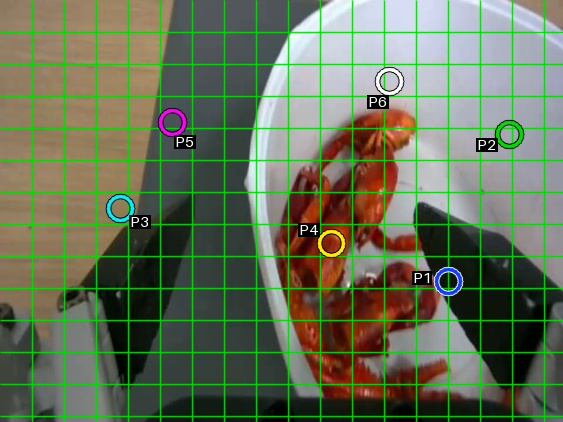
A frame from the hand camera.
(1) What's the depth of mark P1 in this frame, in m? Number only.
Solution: 0.101
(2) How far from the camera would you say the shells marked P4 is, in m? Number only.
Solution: 0.177
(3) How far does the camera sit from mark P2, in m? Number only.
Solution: 0.193
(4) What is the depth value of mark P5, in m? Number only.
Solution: 0.242
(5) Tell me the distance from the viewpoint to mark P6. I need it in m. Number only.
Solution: 0.204
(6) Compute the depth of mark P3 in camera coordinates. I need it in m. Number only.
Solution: 0.213
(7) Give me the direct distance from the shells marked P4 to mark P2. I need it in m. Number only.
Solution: 0.138
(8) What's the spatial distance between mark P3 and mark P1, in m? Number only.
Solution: 0.213
